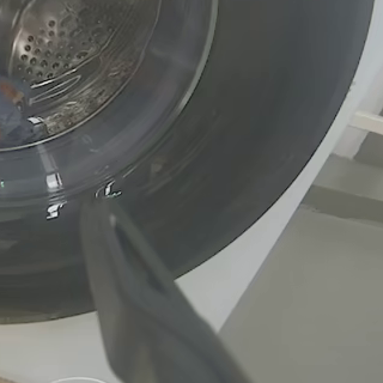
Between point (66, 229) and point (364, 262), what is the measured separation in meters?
0.98

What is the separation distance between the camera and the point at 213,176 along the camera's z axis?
447mm

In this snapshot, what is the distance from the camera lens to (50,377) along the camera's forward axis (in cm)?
57.1

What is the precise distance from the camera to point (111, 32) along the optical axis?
425 mm

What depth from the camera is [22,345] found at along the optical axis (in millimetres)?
537

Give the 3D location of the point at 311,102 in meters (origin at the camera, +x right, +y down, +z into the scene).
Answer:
(0.077, -0.060, 0.435)

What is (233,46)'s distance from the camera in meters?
0.41

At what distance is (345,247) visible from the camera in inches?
53.82

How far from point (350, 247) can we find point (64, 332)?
92.8cm

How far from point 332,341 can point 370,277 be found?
0.28m

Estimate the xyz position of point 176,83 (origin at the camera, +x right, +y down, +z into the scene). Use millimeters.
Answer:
(-9, -76, 434)

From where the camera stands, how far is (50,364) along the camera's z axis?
0.56m

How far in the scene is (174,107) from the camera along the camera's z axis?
440mm

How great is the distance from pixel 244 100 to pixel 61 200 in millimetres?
150

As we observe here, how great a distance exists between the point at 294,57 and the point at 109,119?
0.14 m

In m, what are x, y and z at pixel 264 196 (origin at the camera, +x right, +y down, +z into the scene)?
(0.049, 0.003, 0.464)

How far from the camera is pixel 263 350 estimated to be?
950 mm
